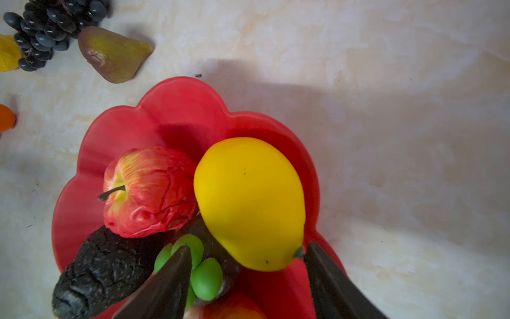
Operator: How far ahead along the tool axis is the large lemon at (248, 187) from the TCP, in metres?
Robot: 0.010 metres
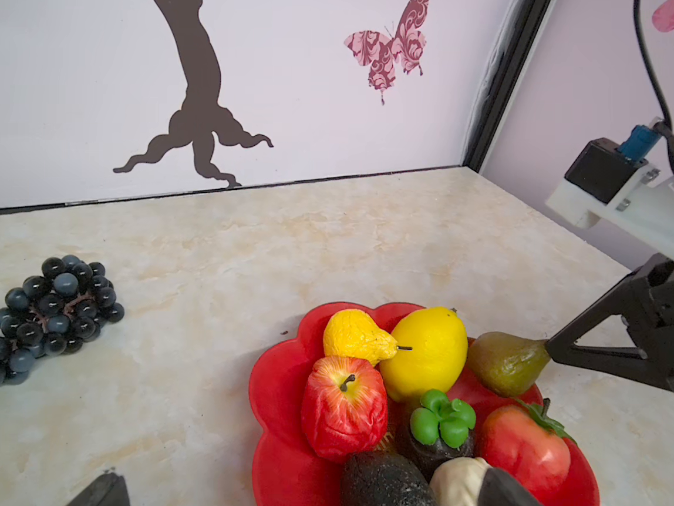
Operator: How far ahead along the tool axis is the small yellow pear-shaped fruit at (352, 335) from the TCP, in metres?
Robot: 0.213 metres
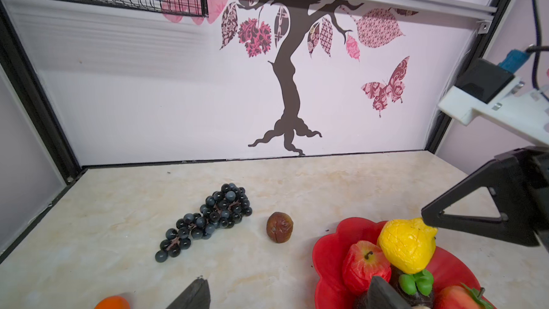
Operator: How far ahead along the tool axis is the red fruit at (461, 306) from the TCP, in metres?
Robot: 0.098 metres
